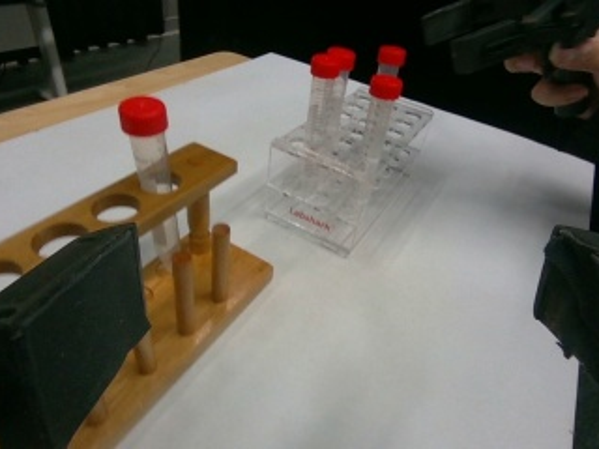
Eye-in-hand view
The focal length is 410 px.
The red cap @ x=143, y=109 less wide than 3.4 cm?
Yes
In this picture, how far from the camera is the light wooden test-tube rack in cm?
22.4 cm
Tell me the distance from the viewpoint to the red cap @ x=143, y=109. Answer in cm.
18.2 cm
